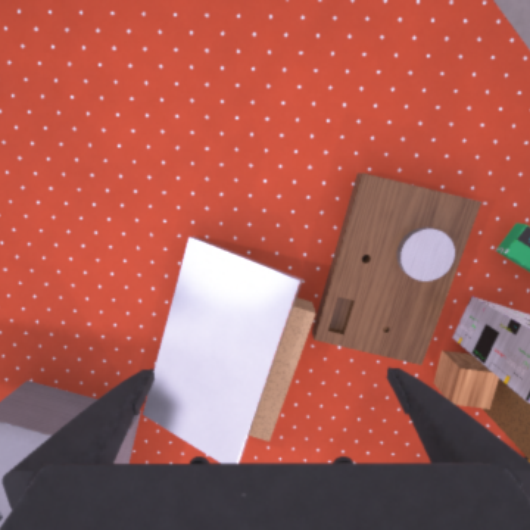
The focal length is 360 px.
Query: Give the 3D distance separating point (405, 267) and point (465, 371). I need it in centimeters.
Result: 9.8 centimeters.
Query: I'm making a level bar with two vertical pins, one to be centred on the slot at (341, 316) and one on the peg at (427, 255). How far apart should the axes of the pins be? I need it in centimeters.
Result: 8.0 centimeters.
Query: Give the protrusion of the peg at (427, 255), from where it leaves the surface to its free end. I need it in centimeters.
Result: 0.9 centimeters.
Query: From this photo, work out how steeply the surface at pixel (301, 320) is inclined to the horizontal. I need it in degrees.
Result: 0°.
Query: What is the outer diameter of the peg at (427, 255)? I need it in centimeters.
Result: 4.0 centimeters.
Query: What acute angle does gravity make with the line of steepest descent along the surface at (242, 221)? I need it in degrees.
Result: 90°.
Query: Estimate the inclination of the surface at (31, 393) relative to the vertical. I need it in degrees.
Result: 0°.
